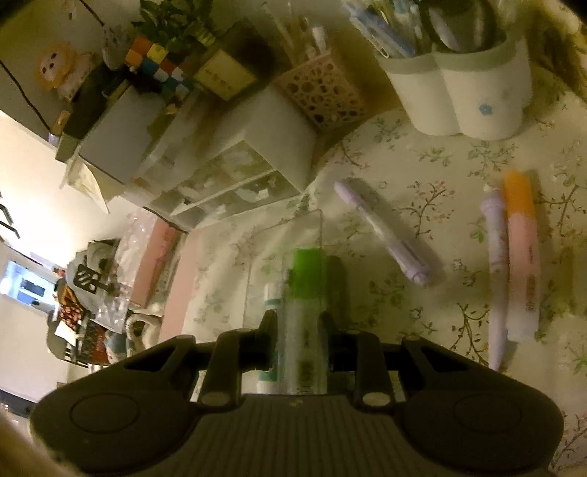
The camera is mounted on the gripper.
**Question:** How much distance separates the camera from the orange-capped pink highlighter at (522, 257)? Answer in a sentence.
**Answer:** From where the picture was taken, the orange-capped pink highlighter at (522, 257) is about 12.2 cm away.

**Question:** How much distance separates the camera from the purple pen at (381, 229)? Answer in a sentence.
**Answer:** From where the picture was taken, the purple pen at (381, 229) is about 20.0 cm away.

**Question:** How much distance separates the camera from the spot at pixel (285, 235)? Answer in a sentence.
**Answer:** From where the picture was taken, the spot at pixel (285, 235) is about 27.0 cm away.

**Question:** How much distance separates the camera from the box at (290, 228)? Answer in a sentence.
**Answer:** From where the picture was taken, the box at (290, 228) is about 27.1 cm away.

